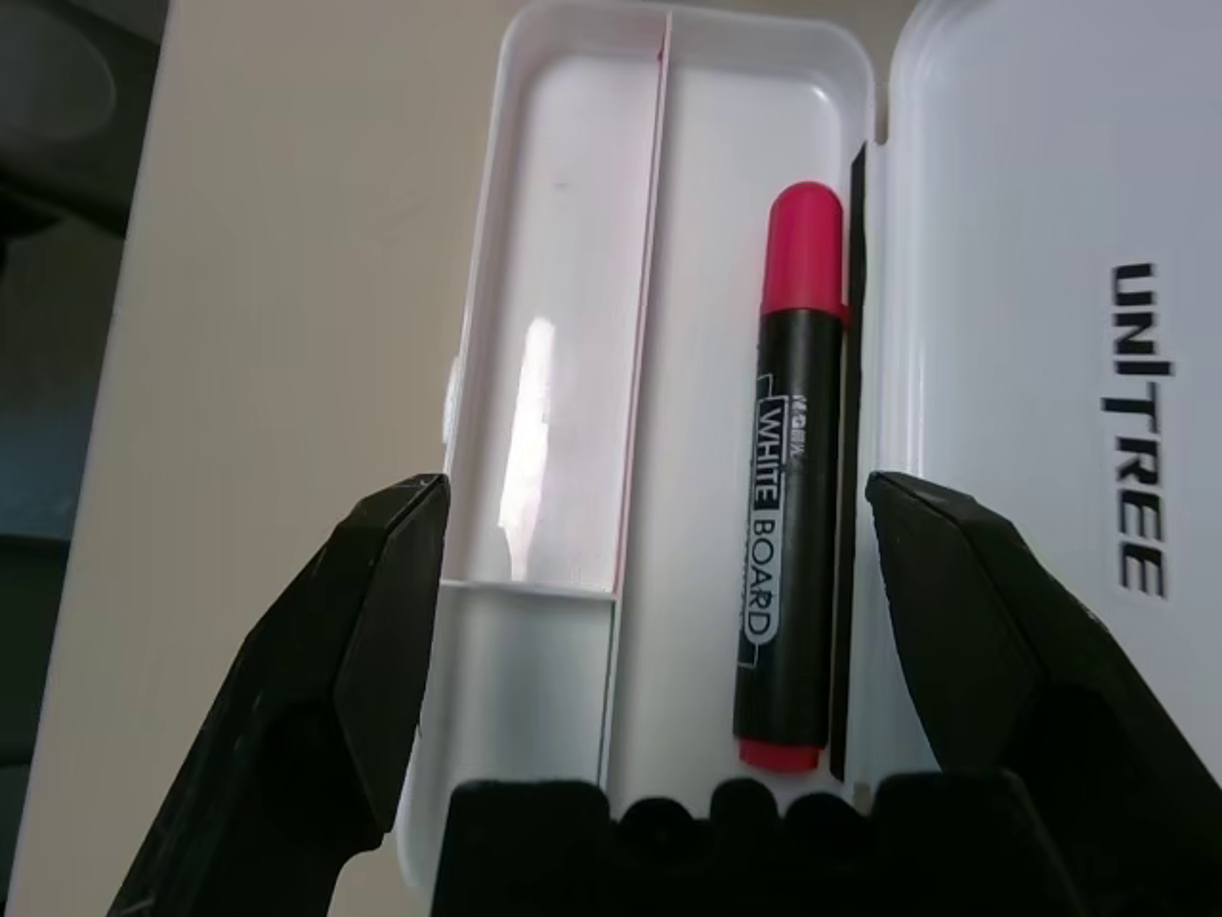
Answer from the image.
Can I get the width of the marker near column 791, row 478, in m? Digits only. 0.017
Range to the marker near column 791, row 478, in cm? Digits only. 15.0
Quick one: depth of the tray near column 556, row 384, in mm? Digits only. 164
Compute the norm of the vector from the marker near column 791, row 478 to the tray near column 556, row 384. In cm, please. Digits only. 5.3
